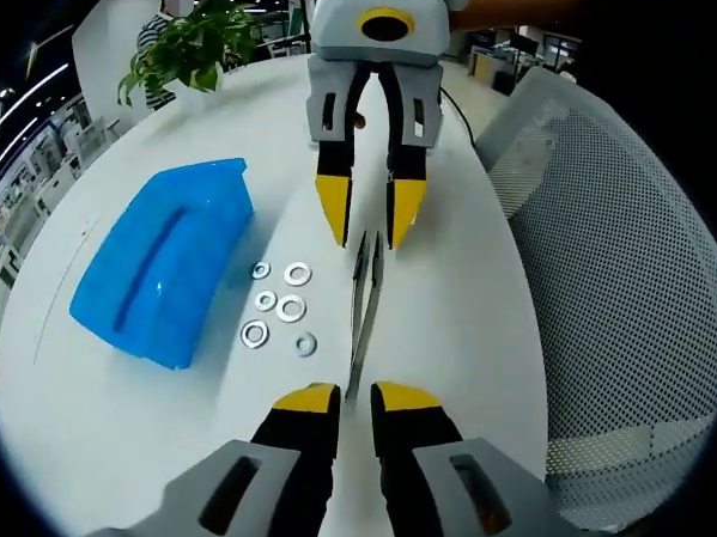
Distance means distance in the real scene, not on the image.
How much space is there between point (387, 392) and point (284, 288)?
10.3 centimetres

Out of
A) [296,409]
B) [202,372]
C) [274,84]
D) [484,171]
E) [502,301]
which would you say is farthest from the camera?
[274,84]

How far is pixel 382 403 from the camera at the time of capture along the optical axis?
3.50 inches

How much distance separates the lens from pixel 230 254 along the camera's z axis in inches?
7.20

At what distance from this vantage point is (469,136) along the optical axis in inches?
12.49

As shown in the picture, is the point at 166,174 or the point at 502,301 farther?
the point at 166,174

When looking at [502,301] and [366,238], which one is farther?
[366,238]

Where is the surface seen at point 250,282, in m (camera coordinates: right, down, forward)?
(-0.078, 0.010, 0.171)

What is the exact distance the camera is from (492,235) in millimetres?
198

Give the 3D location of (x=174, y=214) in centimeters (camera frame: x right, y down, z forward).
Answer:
(-19.8, -5.9, 21.5)

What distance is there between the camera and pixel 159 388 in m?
0.12

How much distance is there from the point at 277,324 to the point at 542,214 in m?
0.26

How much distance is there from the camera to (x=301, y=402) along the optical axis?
0.09 metres

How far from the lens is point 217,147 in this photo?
314 mm

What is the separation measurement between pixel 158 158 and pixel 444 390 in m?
0.55

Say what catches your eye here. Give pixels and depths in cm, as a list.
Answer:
- tweezers (358, 312): 15.8 cm

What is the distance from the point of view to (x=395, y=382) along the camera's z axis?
0.13 metres

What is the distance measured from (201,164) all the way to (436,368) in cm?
24.6
